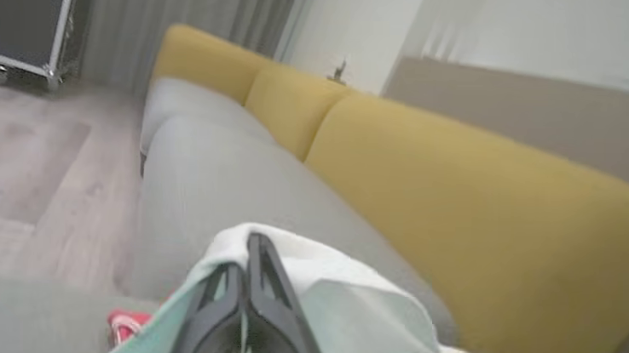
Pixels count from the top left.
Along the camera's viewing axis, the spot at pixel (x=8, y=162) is 129 centimetres out.
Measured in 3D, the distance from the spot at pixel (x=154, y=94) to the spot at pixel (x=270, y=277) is 214 centimetres.
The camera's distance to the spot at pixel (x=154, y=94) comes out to 203 centimetres.
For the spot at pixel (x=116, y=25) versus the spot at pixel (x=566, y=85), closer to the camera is the spot at pixel (x=566, y=85).
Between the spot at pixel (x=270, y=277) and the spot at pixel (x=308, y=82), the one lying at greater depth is the spot at pixel (x=308, y=82).
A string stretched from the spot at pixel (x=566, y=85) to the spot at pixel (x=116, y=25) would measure 310 centimetres.
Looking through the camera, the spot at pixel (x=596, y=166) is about 110 centimetres away.
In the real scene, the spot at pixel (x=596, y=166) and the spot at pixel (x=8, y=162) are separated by 173 centimetres, point to point.
